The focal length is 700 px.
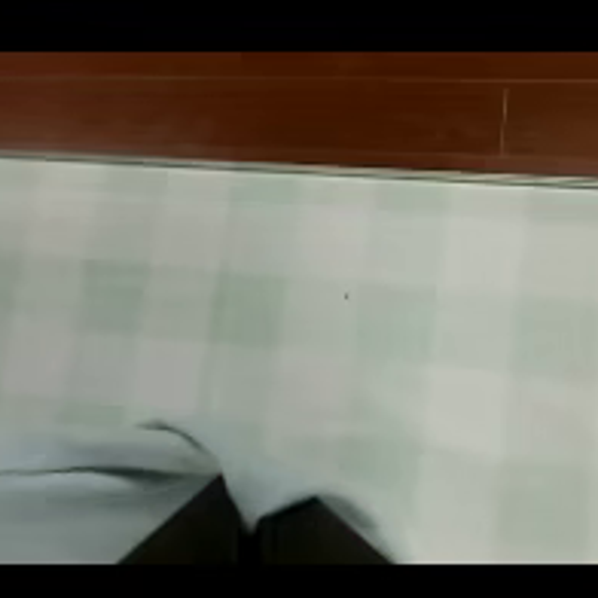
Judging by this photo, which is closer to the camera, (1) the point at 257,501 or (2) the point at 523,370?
(1) the point at 257,501

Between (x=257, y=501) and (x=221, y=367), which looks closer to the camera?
(x=257, y=501)

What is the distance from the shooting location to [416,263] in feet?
1.234

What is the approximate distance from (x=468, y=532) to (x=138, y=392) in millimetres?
185

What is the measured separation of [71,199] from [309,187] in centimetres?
14.2

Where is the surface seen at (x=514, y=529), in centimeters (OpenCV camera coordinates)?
(10.2, 11.0, 33.6)

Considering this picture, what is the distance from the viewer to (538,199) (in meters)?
0.379

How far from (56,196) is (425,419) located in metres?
0.248

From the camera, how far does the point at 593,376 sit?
351 mm

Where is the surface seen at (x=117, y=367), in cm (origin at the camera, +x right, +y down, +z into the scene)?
(-10.1, 3.8, 38.2)

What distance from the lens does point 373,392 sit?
36.1cm

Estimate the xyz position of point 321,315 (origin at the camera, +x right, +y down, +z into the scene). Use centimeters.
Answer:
(1.2, 0.9, 37.5)

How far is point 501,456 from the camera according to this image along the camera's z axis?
34.6 centimetres

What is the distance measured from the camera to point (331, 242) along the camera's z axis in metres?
0.385

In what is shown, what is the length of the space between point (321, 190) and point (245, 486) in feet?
0.791

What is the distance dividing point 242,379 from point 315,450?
0.054 meters

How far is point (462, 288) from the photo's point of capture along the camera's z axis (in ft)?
1.213

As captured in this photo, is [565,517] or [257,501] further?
[565,517]

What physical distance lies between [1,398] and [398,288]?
0.756ft

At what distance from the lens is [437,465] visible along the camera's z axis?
34.8 cm

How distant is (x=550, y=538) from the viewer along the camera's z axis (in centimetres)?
33.3
